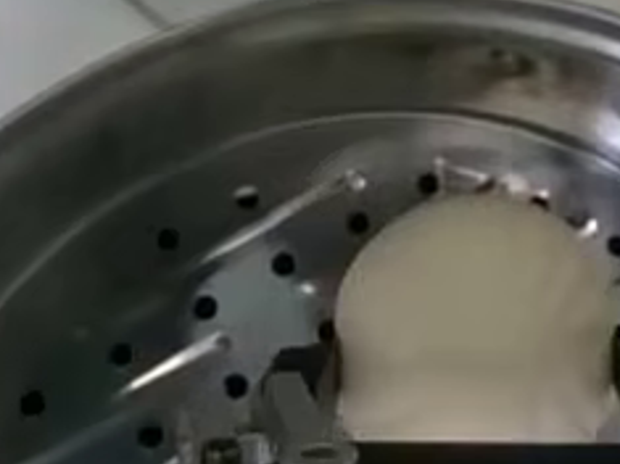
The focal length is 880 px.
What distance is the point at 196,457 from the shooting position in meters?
0.154

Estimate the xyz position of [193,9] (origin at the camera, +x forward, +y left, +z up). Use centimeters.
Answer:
(42.8, 5.5, 10.8)

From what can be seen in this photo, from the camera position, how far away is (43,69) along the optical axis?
1.382 ft

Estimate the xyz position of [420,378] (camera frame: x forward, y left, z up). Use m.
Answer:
(0.222, -0.029, -0.036)

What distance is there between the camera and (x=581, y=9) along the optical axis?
0.202 metres

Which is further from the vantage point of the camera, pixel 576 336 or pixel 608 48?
pixel 576 336

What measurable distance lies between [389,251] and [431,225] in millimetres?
13

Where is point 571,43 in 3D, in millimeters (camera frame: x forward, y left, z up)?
(203, -63, 46)

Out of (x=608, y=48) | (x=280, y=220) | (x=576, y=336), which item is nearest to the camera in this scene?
(x=608, y=48)

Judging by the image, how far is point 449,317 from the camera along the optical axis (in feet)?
0.741

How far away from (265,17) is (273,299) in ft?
0.309

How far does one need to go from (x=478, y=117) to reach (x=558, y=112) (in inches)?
1.09

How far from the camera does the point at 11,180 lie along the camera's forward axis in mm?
191

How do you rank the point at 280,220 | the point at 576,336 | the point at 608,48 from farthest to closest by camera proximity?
the point at 280,220 > the point at 576,336 > the point at 608,48

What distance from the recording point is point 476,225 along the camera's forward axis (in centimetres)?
23.3

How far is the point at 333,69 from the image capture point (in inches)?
8.42

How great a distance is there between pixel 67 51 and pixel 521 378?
291 millimetres

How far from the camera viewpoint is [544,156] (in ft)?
0.814

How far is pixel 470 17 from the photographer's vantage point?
0.658 ft

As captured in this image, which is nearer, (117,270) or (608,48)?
(608,48)

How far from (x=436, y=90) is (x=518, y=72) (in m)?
0.022

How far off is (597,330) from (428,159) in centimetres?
6.9

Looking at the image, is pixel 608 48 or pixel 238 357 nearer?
pixel 608 48
